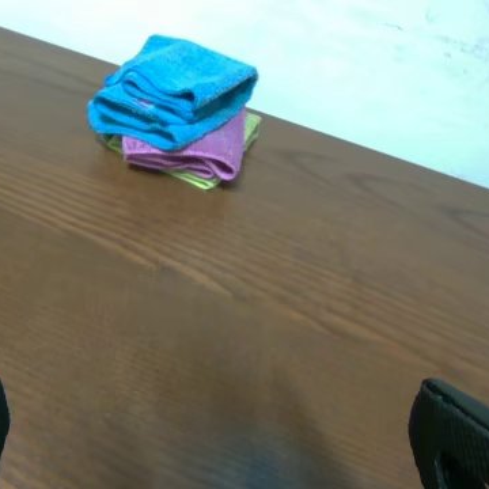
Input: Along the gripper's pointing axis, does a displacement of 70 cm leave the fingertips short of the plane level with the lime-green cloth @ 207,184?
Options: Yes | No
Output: No
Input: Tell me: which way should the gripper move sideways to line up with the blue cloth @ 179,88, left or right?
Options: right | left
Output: left
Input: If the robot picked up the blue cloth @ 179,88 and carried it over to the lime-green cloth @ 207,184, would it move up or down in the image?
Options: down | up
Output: down
